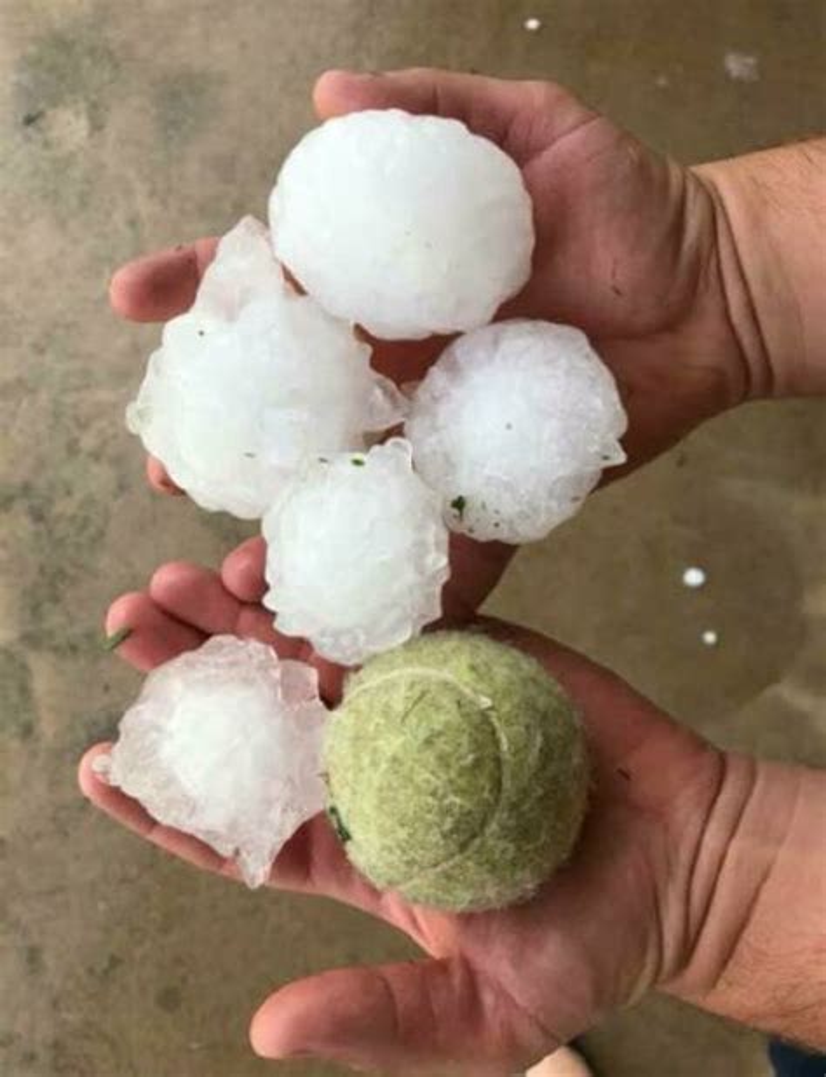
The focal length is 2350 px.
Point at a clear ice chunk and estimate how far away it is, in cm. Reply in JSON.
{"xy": [225, 750], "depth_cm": 60.6}
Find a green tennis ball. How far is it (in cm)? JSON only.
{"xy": [455, 772], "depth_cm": 54.8}
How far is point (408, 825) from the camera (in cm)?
55.1
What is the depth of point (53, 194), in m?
0.844
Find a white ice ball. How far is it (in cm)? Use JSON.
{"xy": [257, 382], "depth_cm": 60.2}
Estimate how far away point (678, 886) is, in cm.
60.6
